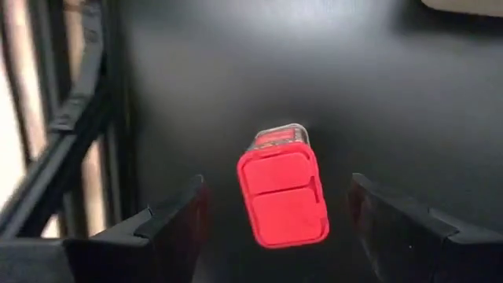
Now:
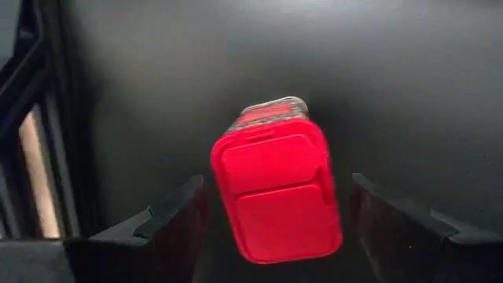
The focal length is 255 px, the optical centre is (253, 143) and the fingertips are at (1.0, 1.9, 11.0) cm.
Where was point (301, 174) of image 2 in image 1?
[299, 181]
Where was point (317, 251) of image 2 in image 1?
[312, 238]
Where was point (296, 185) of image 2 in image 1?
[296, 188]
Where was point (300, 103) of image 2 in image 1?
[301, 129]
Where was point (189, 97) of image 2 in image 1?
[215, 123]
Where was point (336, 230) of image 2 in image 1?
[325, 222]
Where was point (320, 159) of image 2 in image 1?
[312, 171]
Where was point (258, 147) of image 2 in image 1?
[269, 161]
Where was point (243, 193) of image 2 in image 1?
[259, 194]
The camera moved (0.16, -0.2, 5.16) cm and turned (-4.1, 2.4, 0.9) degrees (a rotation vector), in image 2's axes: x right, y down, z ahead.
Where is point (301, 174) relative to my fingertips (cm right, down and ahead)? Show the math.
Same point in image 1: (299, 181)
Lens distortion: small
Without the rotation = (299, 181) rotated by (4.1, -2.4, -0.9) degrees = (288, 162)
Parallax in x = 288 - 301 = -13 px
Pixels from centre = 288 - 253 = 35 px
Depth = (focal length * move right - pixels from centre * move ahead) / parallax = (255 * 0.16 - 35 * 5.16) / (-13) = (40.8 - 180.6) / (-13) = -139.8 / (-13) = 10.8 cm
Right of the camera = (x - centre x) * depth / focal length = (301 - 253) * 10.8 / 255 = 2.0 cm
Down from the camera = (y - centre y) * depth / focal length = (174 - 143) * 10.8 / 255 = 1.3 cm
Offset = (right, down, depth) - fingertips = (2.0, 1.3, 10.8) - (1.0, 1.9, 11.0) = (1.0, -0.6, -0.2) cm
Between the fingers? yes
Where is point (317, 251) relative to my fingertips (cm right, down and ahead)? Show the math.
Same point in image 1: (312, 238)
Lens distortion: small
Without the rotation = (312, 238) rotated by (4.1, -2.4, -0.9) degrees = (301, 216)
Parallax in y = 216 - 251 = -35 px
Pixels from centre = 216 - 143 = 73 px
Depth = (focal length * move down - pixels from centre * move ahead) / parallax = (255 * (-0.2) - 73 * 5.16) / (-35) = (-51 - 376.68) / (-35) = -427.68 / (-35) = 12.2 cm
Right of the camera = (x - centre x) * depth / focal length = (317 - 253) * 12.2 / 255 = 3.1 cm
Down from the camera = (y - centre y) * depth / focal length = (251 - 143) * 12.2 / 255 = 5.2 cm
Offset = (right, down, depth) - fingertips = (3.1, 5.2, 12.2) - (1.0, 1.9, 11.0) = (2.1, 3.3, 1.2) cm
Between the fingers? no
